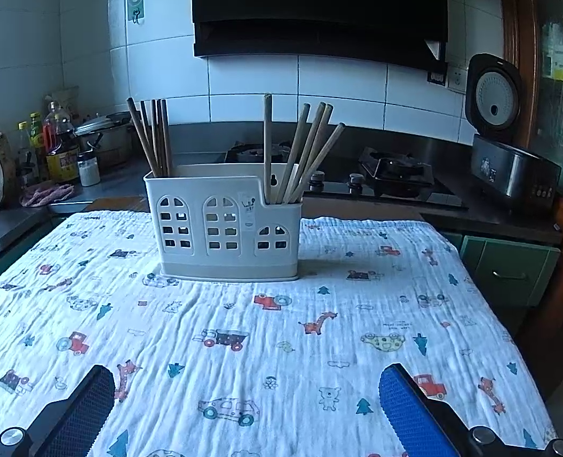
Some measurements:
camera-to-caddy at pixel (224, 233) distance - 40.1cm
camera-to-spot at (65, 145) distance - 87.8cm
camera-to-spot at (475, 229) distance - 75.4cm
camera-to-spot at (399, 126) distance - 116.9cm
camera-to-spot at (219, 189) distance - 37.6cm
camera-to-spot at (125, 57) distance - 107.6cm
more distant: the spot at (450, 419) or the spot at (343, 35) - The spot at (343, 35)
